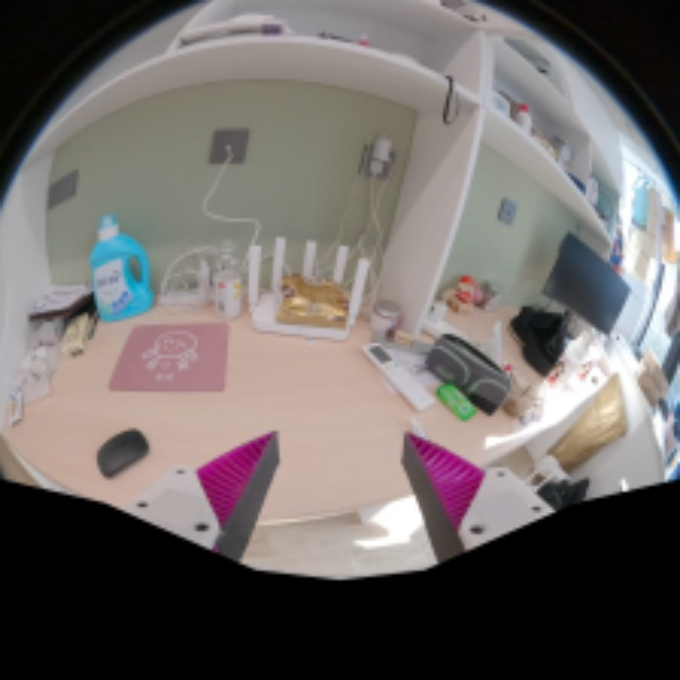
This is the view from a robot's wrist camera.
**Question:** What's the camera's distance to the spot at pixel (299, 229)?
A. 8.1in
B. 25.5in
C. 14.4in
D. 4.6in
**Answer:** B. 25.5in

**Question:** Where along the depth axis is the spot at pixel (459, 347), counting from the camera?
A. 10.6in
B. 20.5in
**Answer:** B. 20.5in

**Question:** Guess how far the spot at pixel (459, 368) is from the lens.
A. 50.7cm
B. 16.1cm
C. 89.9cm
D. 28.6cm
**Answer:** A. 50.7cm

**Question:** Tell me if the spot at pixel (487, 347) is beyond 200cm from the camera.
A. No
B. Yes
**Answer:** A. No

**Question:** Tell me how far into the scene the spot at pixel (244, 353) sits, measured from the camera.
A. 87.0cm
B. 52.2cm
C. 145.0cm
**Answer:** B. 52.2cm

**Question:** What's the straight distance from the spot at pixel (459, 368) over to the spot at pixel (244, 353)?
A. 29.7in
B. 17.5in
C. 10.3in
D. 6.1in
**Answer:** B. 17.5in

